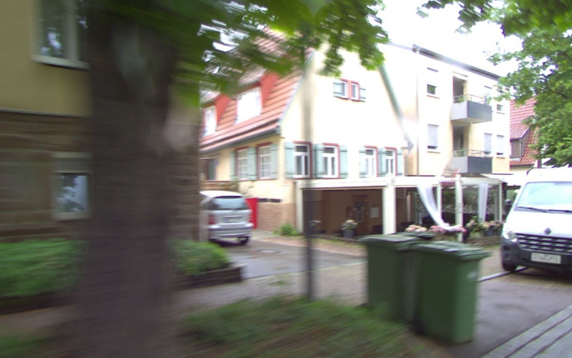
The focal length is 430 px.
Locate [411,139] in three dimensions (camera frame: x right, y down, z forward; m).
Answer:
(5.98, -1.80, 21.49)

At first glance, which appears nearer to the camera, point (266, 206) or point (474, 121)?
point (266, 206)

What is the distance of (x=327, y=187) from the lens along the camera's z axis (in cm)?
1522

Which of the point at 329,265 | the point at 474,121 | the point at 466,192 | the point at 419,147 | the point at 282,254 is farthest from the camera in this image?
the point at 474,121

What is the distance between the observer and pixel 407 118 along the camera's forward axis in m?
22.3

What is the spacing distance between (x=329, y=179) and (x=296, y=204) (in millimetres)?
1852

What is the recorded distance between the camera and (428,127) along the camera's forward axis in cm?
2294

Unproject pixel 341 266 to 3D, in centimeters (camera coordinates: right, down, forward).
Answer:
(122, 188, 965)

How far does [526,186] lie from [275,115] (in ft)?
28.4

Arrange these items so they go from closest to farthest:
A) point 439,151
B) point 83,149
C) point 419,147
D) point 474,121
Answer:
1. point 83,149
2. point 419,147
3. point 439,151
4. point 474,121

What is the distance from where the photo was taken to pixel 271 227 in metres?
16.3

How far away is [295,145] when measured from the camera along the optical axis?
16.6 meters

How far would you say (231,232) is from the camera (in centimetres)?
1214

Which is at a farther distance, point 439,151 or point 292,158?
point 439,151

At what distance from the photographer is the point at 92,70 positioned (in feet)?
8.33

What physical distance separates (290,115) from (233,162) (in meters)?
3.59

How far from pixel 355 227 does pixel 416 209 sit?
5.17m

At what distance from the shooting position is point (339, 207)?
17.4 m

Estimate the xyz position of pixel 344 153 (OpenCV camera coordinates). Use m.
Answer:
(2.40, -0.99, 18.26)

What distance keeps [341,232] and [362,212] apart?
346 cm

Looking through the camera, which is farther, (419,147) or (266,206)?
(419,147)

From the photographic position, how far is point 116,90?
251 cm

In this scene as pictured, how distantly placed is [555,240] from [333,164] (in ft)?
32.3
